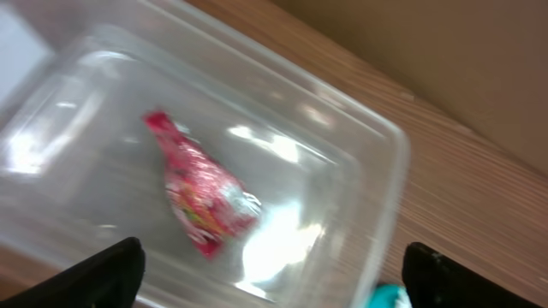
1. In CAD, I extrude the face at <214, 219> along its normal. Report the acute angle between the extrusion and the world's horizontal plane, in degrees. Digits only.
82
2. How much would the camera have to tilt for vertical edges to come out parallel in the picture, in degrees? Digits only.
70
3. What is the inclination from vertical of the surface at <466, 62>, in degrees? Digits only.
1
